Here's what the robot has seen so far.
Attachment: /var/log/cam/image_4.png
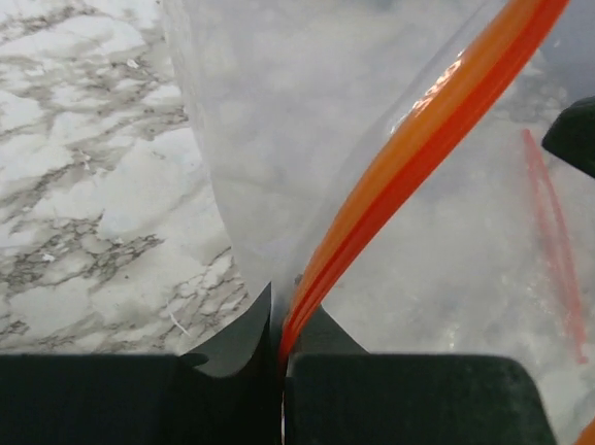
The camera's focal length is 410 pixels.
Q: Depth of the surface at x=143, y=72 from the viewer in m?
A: about 0.409 meters
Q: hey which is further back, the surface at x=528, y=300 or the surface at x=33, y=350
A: the surface at x=528, y=300
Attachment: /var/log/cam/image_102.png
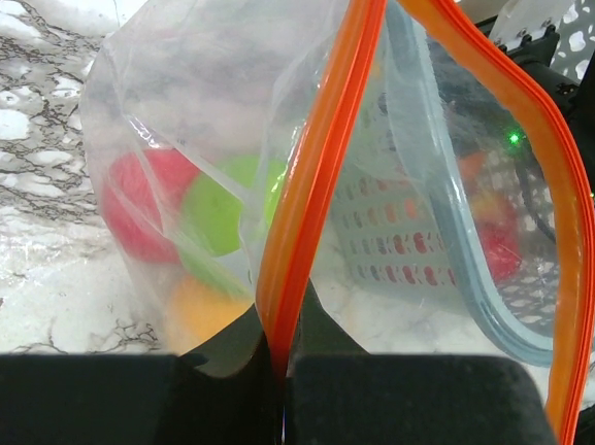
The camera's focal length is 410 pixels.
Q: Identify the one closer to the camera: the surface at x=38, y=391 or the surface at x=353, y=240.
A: the surface at x=38, y=391
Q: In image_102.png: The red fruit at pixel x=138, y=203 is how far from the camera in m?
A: about 0.299 meters
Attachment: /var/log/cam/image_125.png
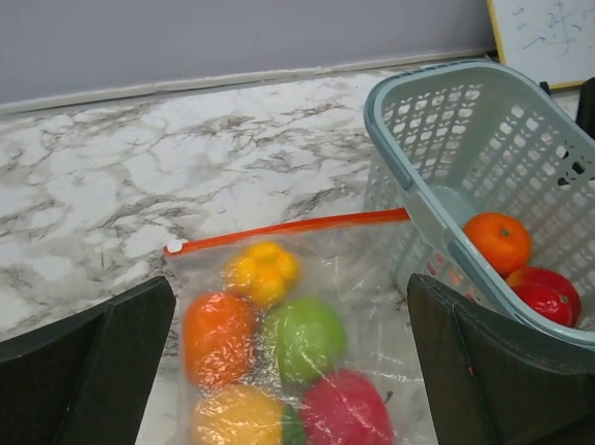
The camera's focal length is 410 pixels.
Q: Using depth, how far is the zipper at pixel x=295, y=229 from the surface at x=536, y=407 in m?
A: about 0.359 meters
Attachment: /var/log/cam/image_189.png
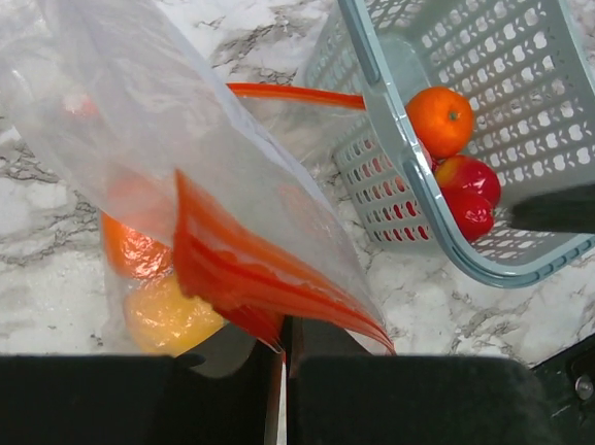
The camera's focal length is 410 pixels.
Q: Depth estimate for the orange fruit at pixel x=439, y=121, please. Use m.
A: about 0.411 meters
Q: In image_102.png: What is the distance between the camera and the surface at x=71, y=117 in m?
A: about 0.288 meters
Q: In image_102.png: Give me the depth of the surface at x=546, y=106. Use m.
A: about 0.123 meters
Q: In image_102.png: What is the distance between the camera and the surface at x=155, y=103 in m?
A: about 0.323 meters
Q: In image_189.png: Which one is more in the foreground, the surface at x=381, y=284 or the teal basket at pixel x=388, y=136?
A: the teal basket at pixel x=388, y=136
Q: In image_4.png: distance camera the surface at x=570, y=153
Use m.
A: about 0.109 meters
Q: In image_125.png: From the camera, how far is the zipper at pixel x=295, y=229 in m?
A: about 0.421 meters
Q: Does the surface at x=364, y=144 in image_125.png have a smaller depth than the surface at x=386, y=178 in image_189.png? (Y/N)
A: N
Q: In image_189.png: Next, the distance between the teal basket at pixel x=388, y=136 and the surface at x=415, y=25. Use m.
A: about 0.233 meters
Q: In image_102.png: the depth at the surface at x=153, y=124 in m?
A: about 0.319 meters
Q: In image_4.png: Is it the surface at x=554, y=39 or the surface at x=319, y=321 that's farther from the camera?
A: the surface at x=554, y=39
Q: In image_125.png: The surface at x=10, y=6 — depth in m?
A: about 0.507 meters
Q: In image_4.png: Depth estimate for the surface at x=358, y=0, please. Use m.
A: about 0.498 meters
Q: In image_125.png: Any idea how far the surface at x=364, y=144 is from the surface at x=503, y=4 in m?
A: about 0.344 meters
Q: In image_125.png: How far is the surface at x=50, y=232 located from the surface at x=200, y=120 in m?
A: about 0.249 meters
